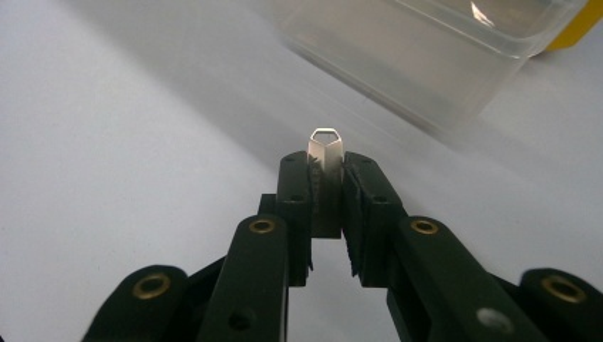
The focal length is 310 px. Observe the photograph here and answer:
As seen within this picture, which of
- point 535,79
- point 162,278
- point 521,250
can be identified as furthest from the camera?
point 535,79

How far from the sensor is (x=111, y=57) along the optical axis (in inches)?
8.07

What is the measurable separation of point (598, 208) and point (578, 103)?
2.31 inches

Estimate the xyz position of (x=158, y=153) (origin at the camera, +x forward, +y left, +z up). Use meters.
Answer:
(0.177, 0.081, 0.011)

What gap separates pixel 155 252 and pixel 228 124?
0.260 ft

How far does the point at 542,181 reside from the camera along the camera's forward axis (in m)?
0.154

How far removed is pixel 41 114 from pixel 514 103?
28.2 cm

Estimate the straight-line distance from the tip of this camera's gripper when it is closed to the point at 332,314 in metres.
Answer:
0.064

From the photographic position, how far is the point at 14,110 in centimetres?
19.5

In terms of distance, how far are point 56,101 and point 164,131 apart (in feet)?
0.261

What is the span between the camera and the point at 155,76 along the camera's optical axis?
0.197m

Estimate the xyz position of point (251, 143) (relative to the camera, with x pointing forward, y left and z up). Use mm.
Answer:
(175, 28, 16)

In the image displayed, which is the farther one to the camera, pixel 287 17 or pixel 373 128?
pixel 287 17

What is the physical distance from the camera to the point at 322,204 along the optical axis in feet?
0.342

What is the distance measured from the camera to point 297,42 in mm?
198

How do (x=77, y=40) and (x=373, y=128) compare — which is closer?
(x=373, y=128)

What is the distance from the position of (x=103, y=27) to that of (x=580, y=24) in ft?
0.926

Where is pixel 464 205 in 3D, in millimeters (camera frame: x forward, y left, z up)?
(153, -82, -17)

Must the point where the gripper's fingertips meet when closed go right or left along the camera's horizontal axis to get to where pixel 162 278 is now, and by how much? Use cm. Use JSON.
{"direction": "left", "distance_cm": 3.6}

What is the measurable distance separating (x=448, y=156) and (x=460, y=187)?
0.058 feet

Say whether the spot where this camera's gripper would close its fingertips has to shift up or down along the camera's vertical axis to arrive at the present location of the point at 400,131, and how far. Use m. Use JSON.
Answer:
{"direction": "up", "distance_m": 0.030}

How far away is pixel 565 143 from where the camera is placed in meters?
0.160

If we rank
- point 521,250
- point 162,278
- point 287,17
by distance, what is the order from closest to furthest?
point 162,278, point 521,250, point 287,17

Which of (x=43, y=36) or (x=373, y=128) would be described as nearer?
(x=373, y=128)

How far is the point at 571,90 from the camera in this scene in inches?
6.69

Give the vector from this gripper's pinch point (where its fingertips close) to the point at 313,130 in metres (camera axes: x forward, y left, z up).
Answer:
(0.061, 0.002, 0.031)

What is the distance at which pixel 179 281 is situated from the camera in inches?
2.36
